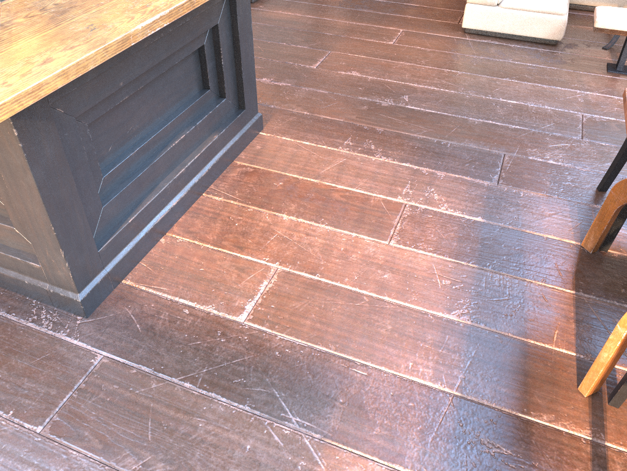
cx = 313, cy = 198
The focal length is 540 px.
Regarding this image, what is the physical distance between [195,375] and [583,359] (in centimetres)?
140

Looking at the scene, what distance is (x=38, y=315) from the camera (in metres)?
2.12

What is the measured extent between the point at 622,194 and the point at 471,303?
75 cm

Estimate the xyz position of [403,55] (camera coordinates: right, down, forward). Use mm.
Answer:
(682, -1082, 4094)

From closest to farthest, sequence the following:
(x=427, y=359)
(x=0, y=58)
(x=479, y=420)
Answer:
(x=0, y=58) < (x=479, y=420) < (x=427, y=359)

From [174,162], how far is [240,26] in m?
0.79

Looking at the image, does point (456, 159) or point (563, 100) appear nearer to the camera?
point (456, 159)

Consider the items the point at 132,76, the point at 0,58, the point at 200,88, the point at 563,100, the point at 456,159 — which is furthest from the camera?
the point at 563,100

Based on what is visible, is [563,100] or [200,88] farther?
[563,100]

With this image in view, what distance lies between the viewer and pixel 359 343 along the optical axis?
6.62 ft

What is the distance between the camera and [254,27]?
454 centimetres

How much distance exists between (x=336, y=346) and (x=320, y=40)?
2.93m

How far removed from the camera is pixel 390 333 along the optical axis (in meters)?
2.05

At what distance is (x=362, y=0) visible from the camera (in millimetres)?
5090

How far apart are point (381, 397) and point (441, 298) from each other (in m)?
0.53

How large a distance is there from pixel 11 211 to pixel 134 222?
18.4 inches

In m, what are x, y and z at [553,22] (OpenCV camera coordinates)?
(1.83, -1.34, 4.12)

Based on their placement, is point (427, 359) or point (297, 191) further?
point (297, 191)

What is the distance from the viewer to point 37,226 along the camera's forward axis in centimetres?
188

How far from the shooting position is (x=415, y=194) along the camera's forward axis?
2.73 m

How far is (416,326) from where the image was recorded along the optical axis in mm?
2079

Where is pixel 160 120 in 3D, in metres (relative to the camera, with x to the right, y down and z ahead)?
(-0.70, -0.36, 2.49)

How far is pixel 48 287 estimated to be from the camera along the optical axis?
209 cm
